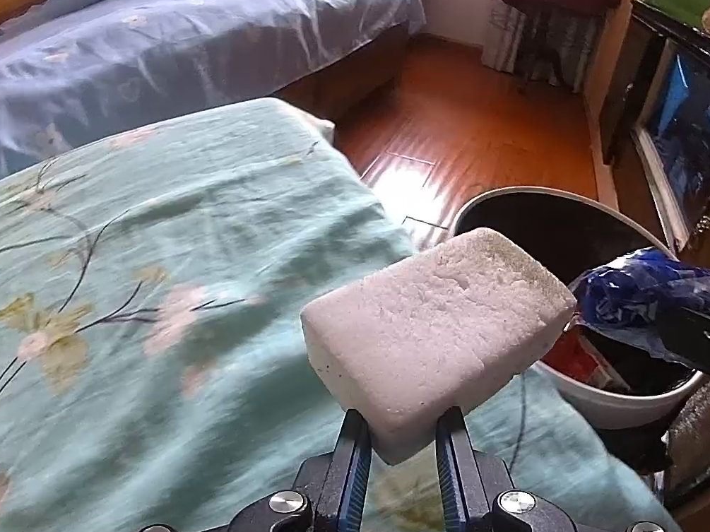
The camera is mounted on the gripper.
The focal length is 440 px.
A gripper closing on the white foam block needs an opening of about 4.9 centimetres.
Of the round trash bin and the floral teal sheet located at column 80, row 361, the one with the larger depth is the round trash bin.
The straight-line distance between the round trash bin located at column 566, row 230 and the floral teal sheet located at column 80, row 361 is 35.4 centimetres.
The camera is separated from the white foam block by 11.9 centimetres.
